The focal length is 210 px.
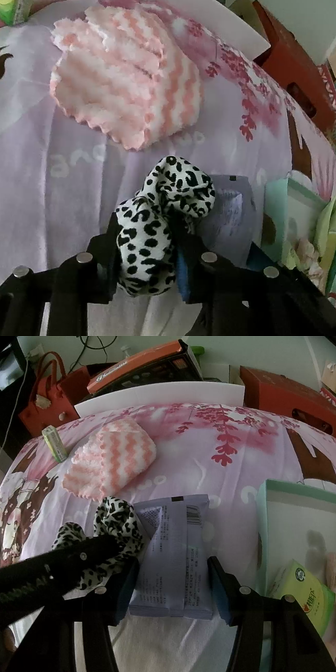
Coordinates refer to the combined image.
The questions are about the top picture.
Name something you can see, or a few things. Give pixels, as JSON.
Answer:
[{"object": "leopard scrunchie", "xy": [161, 213]}]

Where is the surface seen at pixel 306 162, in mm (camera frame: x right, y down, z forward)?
(236, -8, 297)

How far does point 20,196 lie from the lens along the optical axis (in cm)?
9.5

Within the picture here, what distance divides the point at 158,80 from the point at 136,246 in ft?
0.341

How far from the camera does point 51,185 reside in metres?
0.107

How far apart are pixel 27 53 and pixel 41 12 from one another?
6.1 cm

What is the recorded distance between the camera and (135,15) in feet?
0.485

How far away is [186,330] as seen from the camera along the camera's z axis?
127mm

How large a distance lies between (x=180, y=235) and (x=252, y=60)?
0.342 m

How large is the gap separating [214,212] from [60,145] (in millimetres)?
110

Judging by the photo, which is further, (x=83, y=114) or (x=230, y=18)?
(x=230, y=18)

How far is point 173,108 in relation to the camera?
0.144 m

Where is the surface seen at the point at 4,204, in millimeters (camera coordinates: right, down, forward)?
(-90, 21, 89)

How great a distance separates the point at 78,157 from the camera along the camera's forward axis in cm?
12.0

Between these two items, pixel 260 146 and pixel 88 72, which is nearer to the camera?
pixel 88 72

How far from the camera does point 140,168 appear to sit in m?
0.142

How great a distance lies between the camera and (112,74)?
134mm
